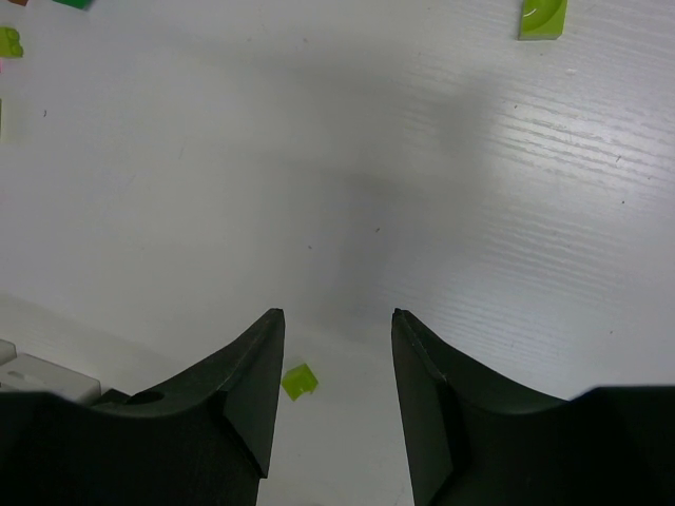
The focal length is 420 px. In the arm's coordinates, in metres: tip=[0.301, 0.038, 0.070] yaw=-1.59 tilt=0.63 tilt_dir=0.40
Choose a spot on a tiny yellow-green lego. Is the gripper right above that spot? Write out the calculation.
Tiny yellow-green lego: at (299, 382)
Going straight down, the gripper lands at: (383, 253)
Error right in the picture: about -0.049 m
Error up in the picture: about -0.086 m
Picture right, in the arm's axes = (cos(yaw), sin(yaw)) = (cos(-1.59), sin(-1.59)) = (-0.019, -1.000)
Picture up, in the arm's axes = (-sin(yaw), cos(yaw)) = (1.000, -0.019)
Move = error right * picture right + error up * picture up = -0.049 * (-0.019, -1.000) + (-0.086) * (1.000, -0.019) = (-0.085, 0.051) m
New position = tip + move = (0.301, 0.038) + (-0.085, 0.051) = (0.216, 0.089) m
Length of the move = sqrt((-0.085)^2 + 0.051^2) = 0.099 m
Lined up (within 0.02 m)? 0.099 >= 0.02, so no
